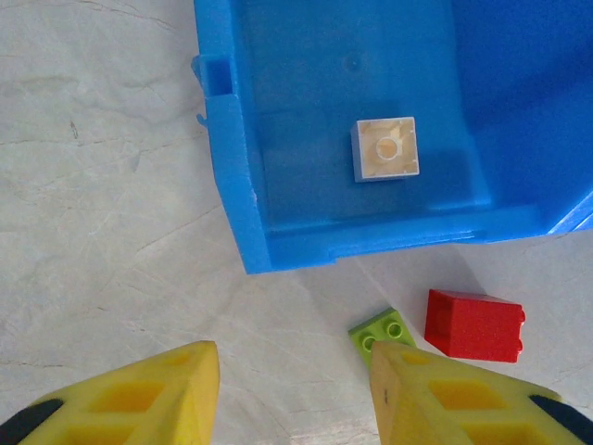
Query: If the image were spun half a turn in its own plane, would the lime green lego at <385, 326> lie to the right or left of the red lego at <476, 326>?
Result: right
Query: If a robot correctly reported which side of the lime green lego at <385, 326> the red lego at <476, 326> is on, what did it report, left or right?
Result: right
